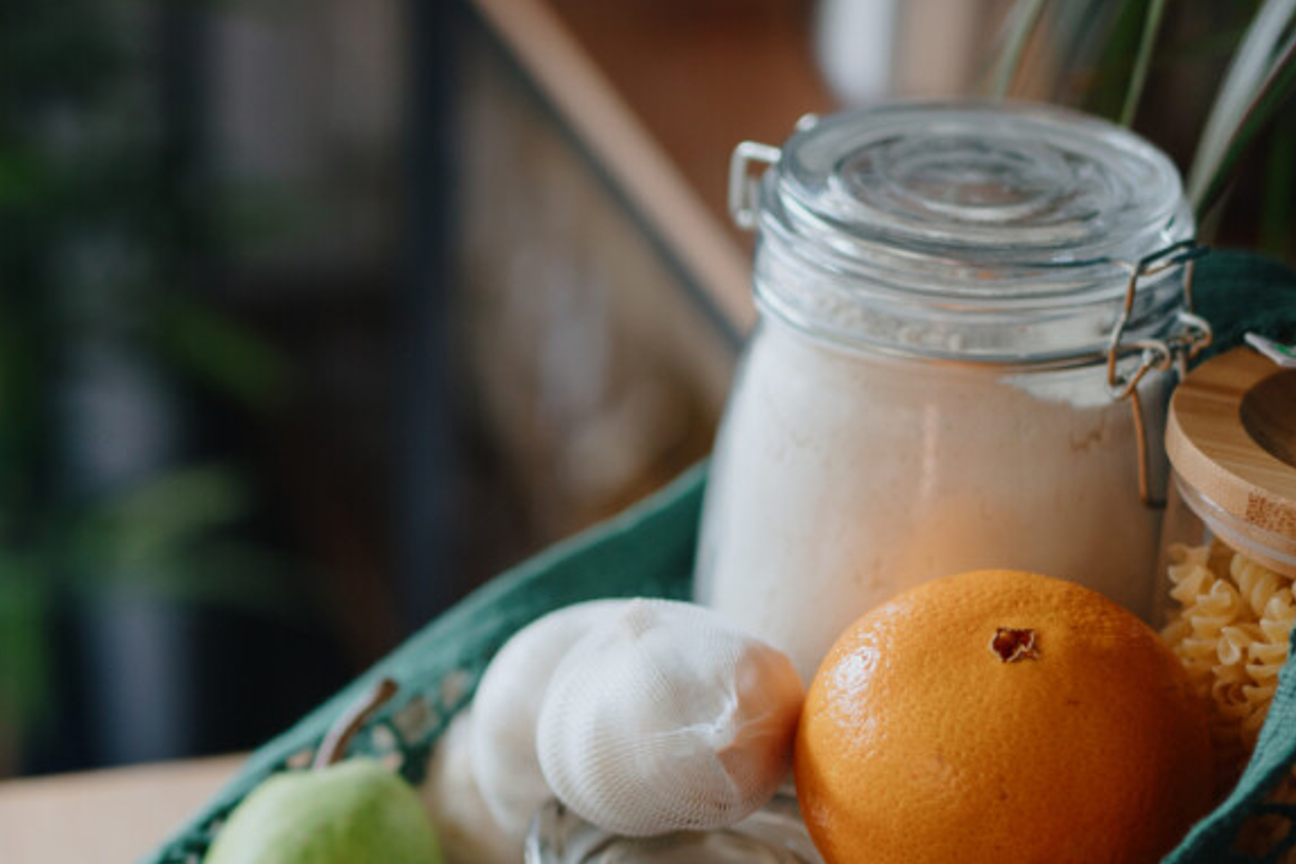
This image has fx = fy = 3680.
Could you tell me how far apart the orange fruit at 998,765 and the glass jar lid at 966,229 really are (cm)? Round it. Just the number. 12
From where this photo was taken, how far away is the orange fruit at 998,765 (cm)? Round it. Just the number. 73
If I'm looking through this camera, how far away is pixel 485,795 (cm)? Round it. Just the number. 83
